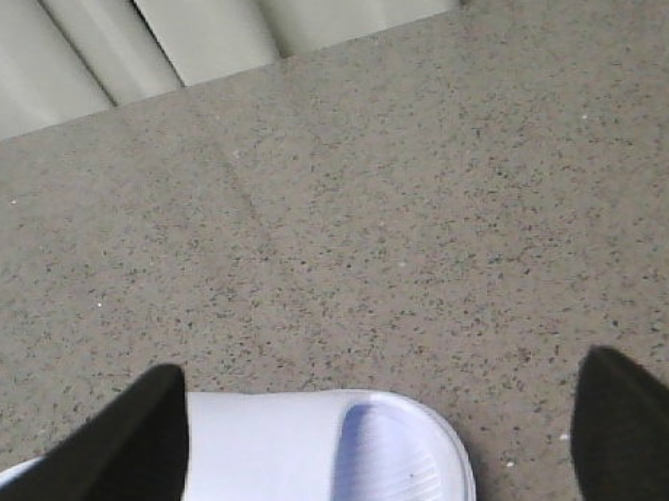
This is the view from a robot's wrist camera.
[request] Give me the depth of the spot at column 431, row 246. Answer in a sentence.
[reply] Seen from the camera, the spot at column 431, row 246 lies at a depth of 15.5 in.
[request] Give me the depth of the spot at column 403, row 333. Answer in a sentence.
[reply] Seen from the camera, the spot at column 403, row 333 lies at a depth of 14.1 in.
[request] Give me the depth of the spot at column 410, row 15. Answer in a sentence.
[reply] Seen from the camera, the spot at column 410, row 15 lies at a depth of 23.5 in.
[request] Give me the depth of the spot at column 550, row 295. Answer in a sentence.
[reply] Seen from the camera, the spot at column 550, row 295 lies at a depth of 13.3 in.
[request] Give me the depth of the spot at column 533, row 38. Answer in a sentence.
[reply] Seen from the camera, the spot at column 533, row 38 lies at a depth of 20.2 in.
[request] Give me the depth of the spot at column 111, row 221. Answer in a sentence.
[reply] Seen from the camera, the spot at column 111, row 221 lies at a depth of 21.2 in.
